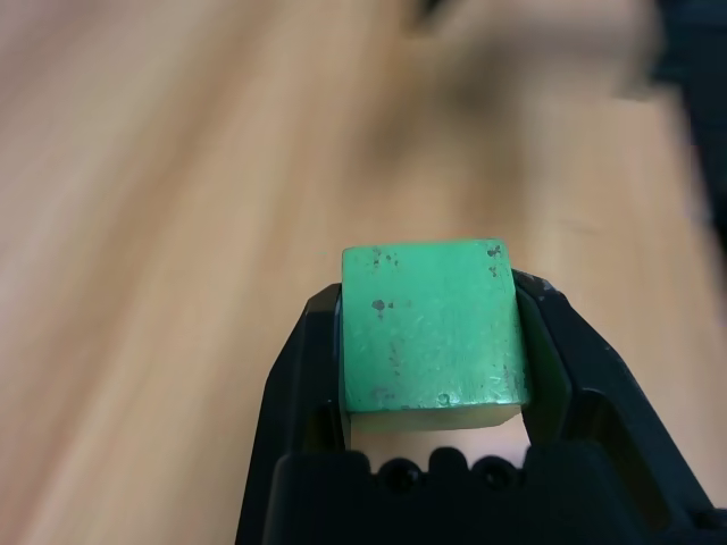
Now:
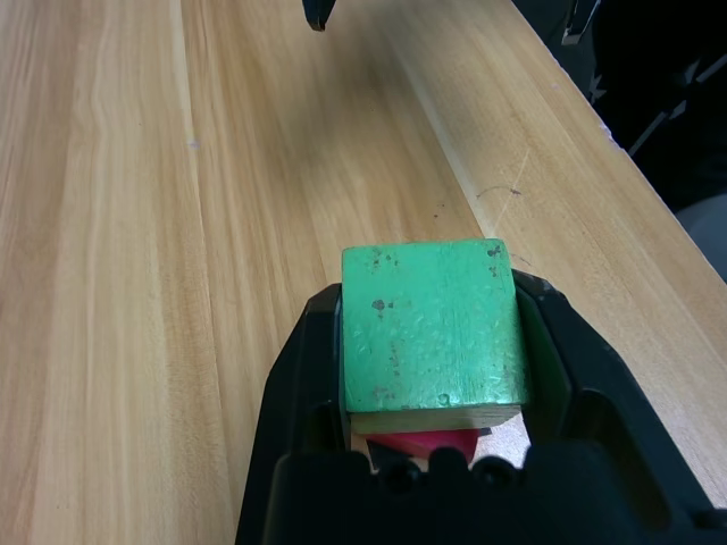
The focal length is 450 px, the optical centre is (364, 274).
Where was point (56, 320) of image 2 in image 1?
[186, 192]
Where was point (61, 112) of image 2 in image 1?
[247, 47]
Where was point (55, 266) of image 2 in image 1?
[200, 155]
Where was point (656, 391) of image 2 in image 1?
hidden
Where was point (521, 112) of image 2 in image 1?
[618, 167]
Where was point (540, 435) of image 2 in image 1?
on the gripper
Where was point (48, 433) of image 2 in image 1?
[153, 265]
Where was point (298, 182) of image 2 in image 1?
[401, 158]
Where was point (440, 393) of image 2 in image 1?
moved
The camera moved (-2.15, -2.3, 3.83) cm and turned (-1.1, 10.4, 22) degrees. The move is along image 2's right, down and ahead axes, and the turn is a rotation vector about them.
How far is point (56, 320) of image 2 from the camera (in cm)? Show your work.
Match in image 1: (186, 192)
Lens distortion: small
With the camera's turn undone = (186, 192) rotated by (1.1, -10.4, -22) degrees = (62, 271)
Parallax in y = 271 - 320 = -49 px
Pixels from centre = 271 - 274 = -3 px
Depth = (focal length · move down - pixels from centre · move ahead) / parallax = (450 · (-2.3) - (-3) · 3.83) / (-49) = (-1035 - (-11.49)) / (-49) = -1023.51 / (-49) = 20.9 cm
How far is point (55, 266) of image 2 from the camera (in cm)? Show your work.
Match in image 1: (200, 155)
Lens distortion: small
With the camera's turn undone = (200, 155) rotated by (1.1, -10.4, -22) degrees = (61, 228)
Parallax in y = 228 - 266 = -38 px
Pixels from centre = 228 - 274 = -46 px
Depth = (focal length · move down - pixels from centre · move ahead) / parallax = (450 · (-2.3) - (-46) · 3.83) / (-38) = (-1035 - (-176.18)) / (-38) = -858.82 / (-38) = 22.6 cm
